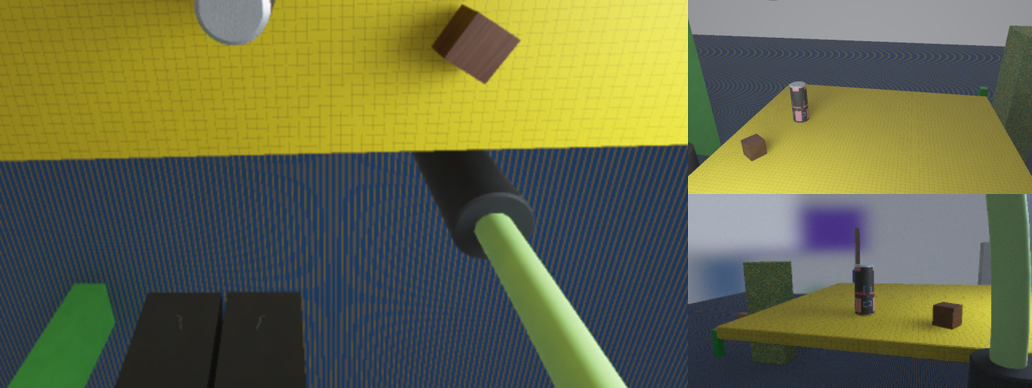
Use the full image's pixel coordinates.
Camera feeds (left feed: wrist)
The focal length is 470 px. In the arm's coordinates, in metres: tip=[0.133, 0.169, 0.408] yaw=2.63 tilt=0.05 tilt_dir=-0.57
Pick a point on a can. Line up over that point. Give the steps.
Can: at (236, 0)
Where the gripper would land: (288, 12)
Error right in the picture ≈ -0.032 m
Error up in the picture ≈ 0.028 m
Picture right, in the arm's axes = (cos(yaw), sin(yaw)) = (cos(2.63), sin(2.63)) = (-0.872, 0.490)
Picture up, in the arm's axes = (-sin(yaw), cos(yaw)) = (-0.490, -0.872)
Move = error right × picture right + error up × picture up = -0.032 × (-0.872, 0.490) + 0.028 × (-0.490, -0.872) = (0.014, -0.040) m
Target = tip + move = (0.133, 0.169) + (0.014, -0.040) = (0.147, 0.129) m
Length of the move = √(0.014² + (-0.040)²) = 0.042 m
Lined up to begin with (within 0.02 m)? 0.042 ≥ 0.02, so no
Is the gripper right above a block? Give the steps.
Block: at (474, 44)
Where the gripper would land: (288, 12)
Error right in the picture ≈ 0.165 m
Error up in the picture ≈ -0.018 m
Picture right, in the arm's axes = (cos(yaw), sin(yaw)) = (cos(2.63), sin(2.63)) = (-0.872, 0.490)
Picture up, in the arm's axes = (-sin(yaw), cos(yaw)) = (-0.490, -0.872)
Move = error right × picture right + error up × picture up = 0.165 × (-0.872, 0.490) + (-0.018) × (-0.490, -0.872) = (-0.135, 0.097) m
Target = tip + move = (0.133, 0.169) + (-0.135, 0.097) = (-0.002, 0.266) m
Length of the move = √((-0.135)² + 0.097²) = 0.166 m
Lined up (within 0.02 m)? 0.166 ≥ 0.02, so no
